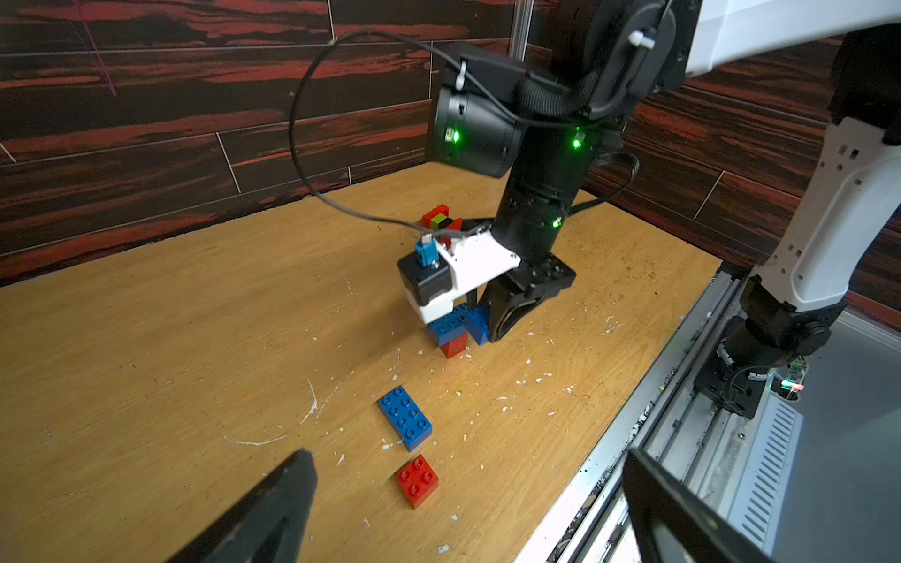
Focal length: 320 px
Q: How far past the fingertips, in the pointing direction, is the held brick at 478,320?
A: 22.1 cm
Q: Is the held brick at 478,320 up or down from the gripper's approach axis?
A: Down
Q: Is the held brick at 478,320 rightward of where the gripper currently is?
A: Yes
